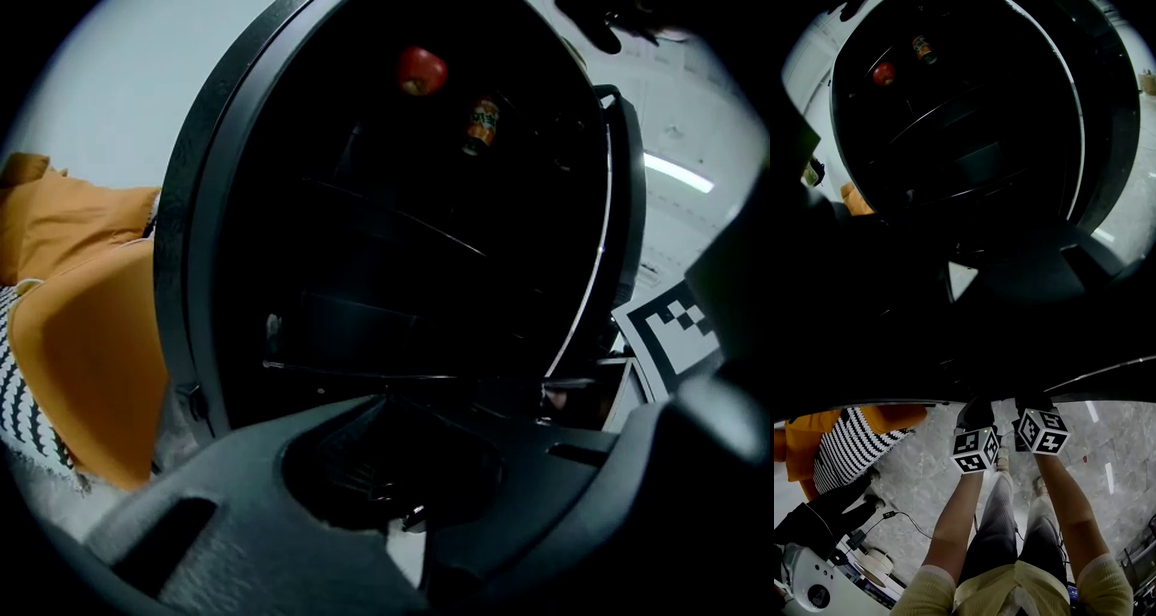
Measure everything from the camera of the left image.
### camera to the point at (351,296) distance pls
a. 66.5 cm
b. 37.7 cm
b

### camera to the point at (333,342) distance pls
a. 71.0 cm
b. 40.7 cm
b

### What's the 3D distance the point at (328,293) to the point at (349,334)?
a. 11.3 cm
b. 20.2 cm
a

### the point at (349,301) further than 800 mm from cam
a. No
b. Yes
a

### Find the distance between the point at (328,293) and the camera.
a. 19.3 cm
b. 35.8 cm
b

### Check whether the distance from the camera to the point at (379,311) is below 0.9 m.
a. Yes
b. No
a

